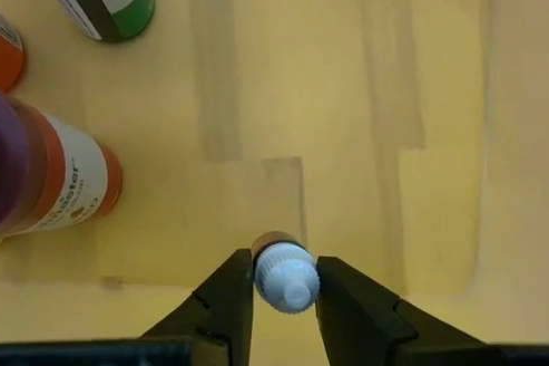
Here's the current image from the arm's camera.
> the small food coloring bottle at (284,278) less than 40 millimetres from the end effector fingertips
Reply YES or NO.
YES
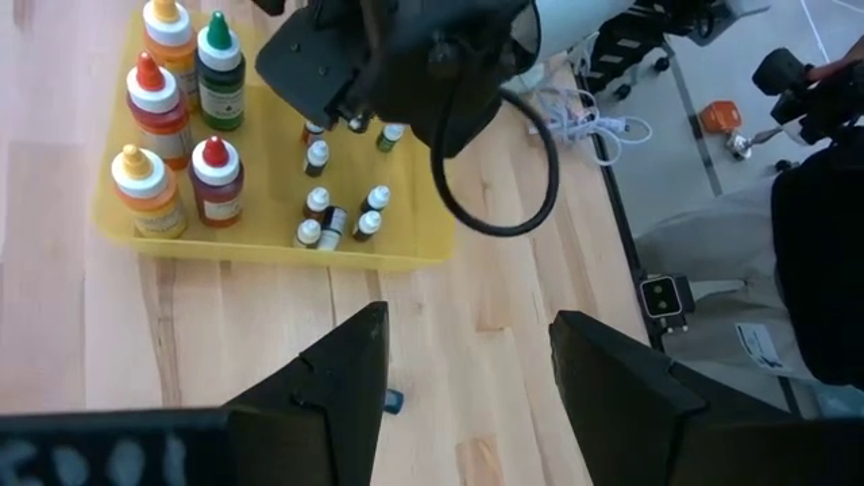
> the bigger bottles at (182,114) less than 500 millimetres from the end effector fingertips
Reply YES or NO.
YES
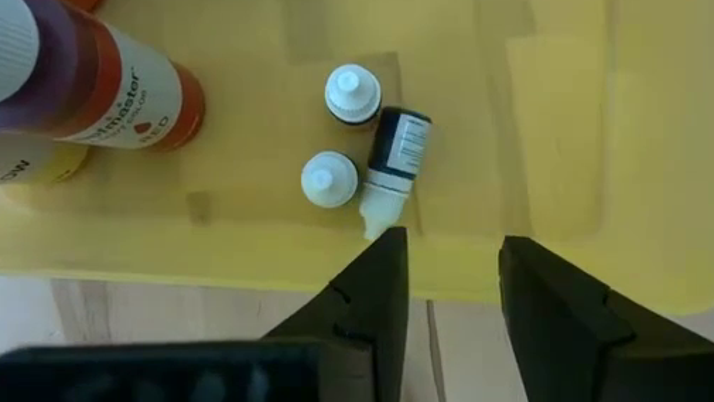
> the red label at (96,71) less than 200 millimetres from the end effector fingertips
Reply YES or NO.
YES
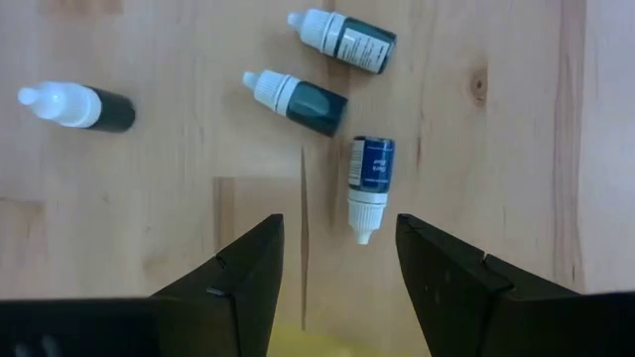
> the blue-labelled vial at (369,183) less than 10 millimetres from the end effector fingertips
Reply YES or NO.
NO
